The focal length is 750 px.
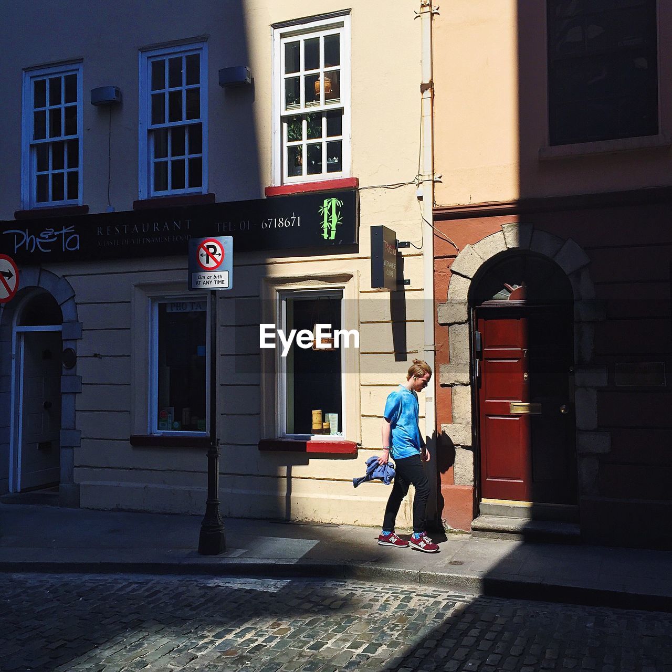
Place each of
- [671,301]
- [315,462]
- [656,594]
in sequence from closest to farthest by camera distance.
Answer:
[656,594], [671,301], [315,462]

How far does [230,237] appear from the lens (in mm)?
8023

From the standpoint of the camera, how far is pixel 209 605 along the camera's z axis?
20.9ft

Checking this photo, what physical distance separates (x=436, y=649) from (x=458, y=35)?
6.75 metres

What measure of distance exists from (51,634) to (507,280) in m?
5.96

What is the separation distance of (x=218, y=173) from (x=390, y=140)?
238 centimetres

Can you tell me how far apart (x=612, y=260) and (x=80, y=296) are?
23.2 feet

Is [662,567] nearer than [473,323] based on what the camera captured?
Yes

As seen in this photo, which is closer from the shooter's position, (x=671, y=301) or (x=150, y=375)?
(x=671, y=301)

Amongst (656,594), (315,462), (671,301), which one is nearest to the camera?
(656,594)

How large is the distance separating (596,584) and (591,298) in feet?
9.99

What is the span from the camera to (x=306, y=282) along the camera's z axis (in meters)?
9.52

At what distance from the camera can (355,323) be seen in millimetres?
9234

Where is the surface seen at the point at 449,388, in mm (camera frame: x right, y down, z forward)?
(1316, 605, 8727)

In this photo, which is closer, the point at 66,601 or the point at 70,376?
the point at 66,601

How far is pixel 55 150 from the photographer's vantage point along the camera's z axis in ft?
36.3

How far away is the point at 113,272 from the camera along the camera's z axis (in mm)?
10453

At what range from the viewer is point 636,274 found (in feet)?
26.1

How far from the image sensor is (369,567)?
23.6ft

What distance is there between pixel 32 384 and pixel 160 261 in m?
3.12

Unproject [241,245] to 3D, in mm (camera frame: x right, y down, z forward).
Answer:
(-1222, -1168, 9719)

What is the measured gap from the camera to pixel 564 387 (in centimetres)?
855

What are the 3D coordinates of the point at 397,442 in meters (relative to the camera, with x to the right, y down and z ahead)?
(0.65, 1.12, 7.91)
